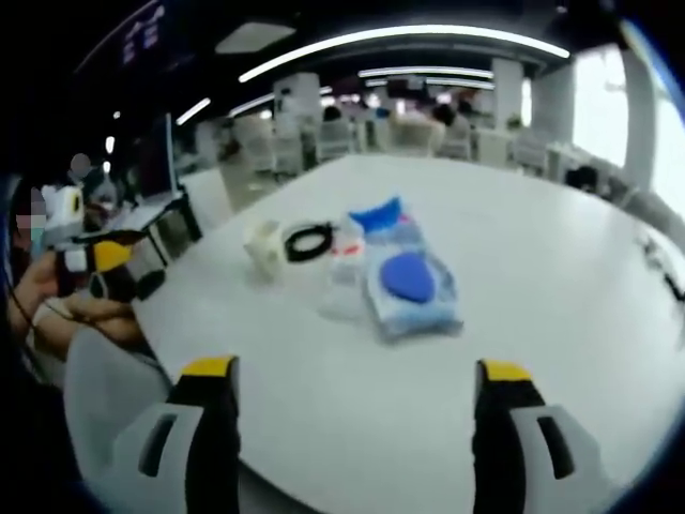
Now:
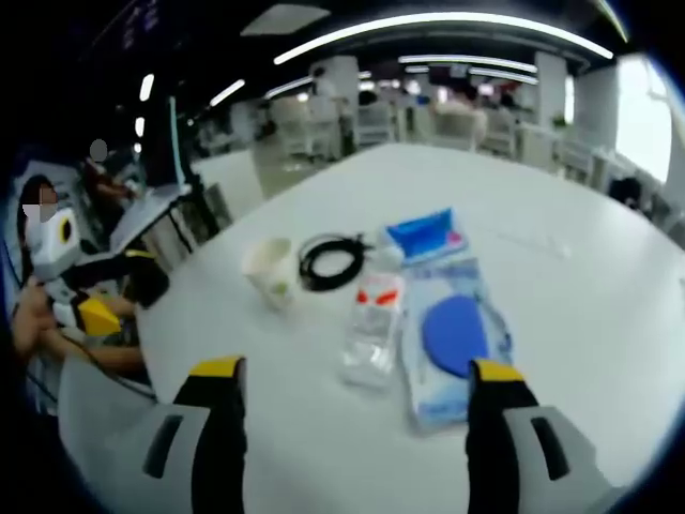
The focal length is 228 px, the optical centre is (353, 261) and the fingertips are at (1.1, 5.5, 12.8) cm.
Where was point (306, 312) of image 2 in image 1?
[289, 277]
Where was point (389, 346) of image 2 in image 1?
[356, 294]
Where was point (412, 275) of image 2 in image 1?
[371, 245]
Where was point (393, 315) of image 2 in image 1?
[358, 273]
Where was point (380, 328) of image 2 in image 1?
[348, 282]
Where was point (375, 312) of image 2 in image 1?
[343, 272]
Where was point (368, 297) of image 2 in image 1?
[338, 262]
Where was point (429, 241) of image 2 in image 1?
[384, 221]
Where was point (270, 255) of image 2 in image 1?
[264, 230]
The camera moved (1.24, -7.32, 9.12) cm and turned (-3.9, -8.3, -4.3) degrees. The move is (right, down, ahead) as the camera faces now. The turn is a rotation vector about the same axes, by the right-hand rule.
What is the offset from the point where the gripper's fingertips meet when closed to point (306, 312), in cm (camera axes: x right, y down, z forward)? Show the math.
Same point in image 1: (289, 277)
Lens distortion: small
With the camera's turn undone = (289, 277) rotated by (3.9, 8.3, 4.3) degrees = (323, 258)
Disparity in y = 258 - 312 = -54 px
Pixels from centre = 258 - 261 = -3 px
Depth = (focal length · move down - pixels from centre · move ahead) / disparity = (228 · (-7.32) - (-3) · 9.12) / (-54) = (-1668.96 - (-27.36)) / (-54) = -1641.6 / (-54) = 30.4 cm
Right of the camera ≈ -6.4 cm
Down from the camera ≈ 7.0 cm
From the fingertips = (right, down, depth) - fingertips = (-6.4, 7.0, 30.4) - (1.1, 5.5, 12.8) = (-7.5, 1.5, 17.6) cm
Between the fingers? no
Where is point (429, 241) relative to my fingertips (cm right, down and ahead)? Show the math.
Same point in image 1: (384, 221)
Lens distortion: small
With the camera's turn undone = (384, 221) rotated by (3.9, 8.3, 4.3) degrees = (423, 207)
Disparity in y = 207 - 241 = -34 px
Pixels from centre = 207 - 261 = -54 px
Depth = (focal length · move down - pixels from centre · move ahead) / disparity = (228 · (-7.32) - (-54) · 9.12) / (-34) = (-1668.96 - (-492.48)) / (-34) = -1176.48 / (-34) = 34.6 cm
Right of the camera ≈ 12.2 cm
Down from the camera ≈ -3.2 cm
From the fingertips = (right, down, depth) - fingertips = (12.2, -3.2, 34.6) - (1.1, 5.5, 12.8) = (11.1, -8.7, 21.8) cm
Between the fingers? no
